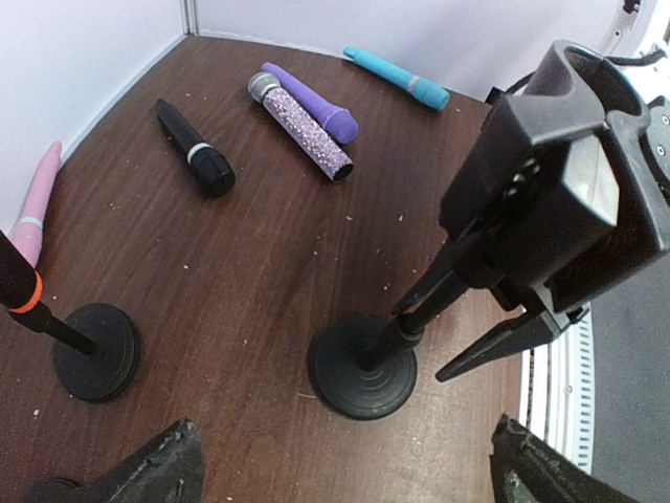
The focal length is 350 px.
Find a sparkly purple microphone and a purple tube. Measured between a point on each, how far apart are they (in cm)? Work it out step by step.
Sparkly purple microphone: pixel (264, 88), depth ≈ 48.8 cm
Purple tube: pixel (333, 117), depth ≈ 46.8 cm
Offset in the image plane ≈ 12.4 cm
Depth offset = 48.8 - 46.8 = 2.0 cm
Total distance = √(offset in the image plane² + depth offset²) = √(12.4² + 2.0²) = 12.6 cm
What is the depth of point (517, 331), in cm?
18.6
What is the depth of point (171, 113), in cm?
45.7
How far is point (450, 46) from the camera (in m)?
0.62
